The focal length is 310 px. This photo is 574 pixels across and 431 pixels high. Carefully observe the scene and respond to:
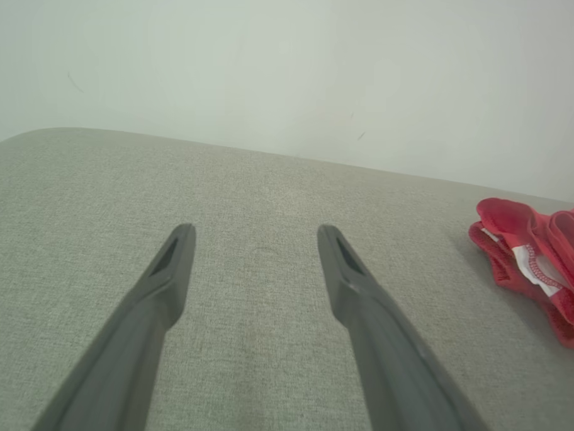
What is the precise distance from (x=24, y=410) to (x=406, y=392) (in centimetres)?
18.3

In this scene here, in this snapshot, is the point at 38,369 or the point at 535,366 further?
the point at 535,366

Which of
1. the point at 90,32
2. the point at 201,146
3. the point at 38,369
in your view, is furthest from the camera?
the point at 90,32

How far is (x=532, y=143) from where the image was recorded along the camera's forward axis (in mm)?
710

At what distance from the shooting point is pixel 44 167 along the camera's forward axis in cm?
30.4

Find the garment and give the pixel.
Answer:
(553,281)

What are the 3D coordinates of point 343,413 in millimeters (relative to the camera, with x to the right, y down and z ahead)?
(33, 113, 175)

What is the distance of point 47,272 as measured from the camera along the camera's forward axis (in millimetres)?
193

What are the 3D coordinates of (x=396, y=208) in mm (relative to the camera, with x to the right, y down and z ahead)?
(124, -8, 370)

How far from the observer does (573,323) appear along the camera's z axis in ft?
0.754

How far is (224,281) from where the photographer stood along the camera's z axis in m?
0.223

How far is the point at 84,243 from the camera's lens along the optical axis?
22.1 centimetres

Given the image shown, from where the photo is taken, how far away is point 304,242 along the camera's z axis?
0.908ft

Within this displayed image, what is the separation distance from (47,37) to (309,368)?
0.680 m

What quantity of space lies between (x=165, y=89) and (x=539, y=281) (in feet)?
1.999

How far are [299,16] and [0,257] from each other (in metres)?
0.557

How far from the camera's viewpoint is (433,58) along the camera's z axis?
0.595 meters

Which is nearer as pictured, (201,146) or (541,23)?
(201,146)
